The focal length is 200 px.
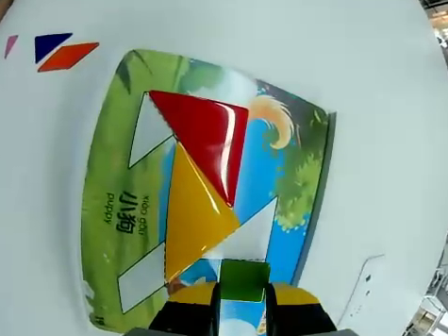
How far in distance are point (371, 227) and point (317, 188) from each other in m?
0.128

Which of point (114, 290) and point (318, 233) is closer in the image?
point (114, 290)

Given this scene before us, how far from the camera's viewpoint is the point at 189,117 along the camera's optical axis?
111 mm

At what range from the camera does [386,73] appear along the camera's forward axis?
180mm

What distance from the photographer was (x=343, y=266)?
6.77 inches

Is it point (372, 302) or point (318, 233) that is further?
point (372, 302)

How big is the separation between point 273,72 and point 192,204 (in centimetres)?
11.7

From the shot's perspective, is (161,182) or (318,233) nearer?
(161,182)

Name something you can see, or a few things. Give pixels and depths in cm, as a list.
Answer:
- green square [242, 279]: 10.9 cm
- yellow triangle [192, 213]: 11.2 cm
- pattern sheet [116, 151]: 10.1 cm

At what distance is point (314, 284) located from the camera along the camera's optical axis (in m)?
0.164

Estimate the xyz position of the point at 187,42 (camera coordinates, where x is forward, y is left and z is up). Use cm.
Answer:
(12.8, 2.9, 9.6)

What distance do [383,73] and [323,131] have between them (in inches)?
6.85

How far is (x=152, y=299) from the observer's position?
0.345ft

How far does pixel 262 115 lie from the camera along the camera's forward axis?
0.121 metres

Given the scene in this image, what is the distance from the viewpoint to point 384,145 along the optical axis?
0.179 m

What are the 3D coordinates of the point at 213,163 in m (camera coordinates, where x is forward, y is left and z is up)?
(0.114, 0.006, 0.002)

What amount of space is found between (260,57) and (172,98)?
81mm

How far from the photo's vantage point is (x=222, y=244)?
0.116m
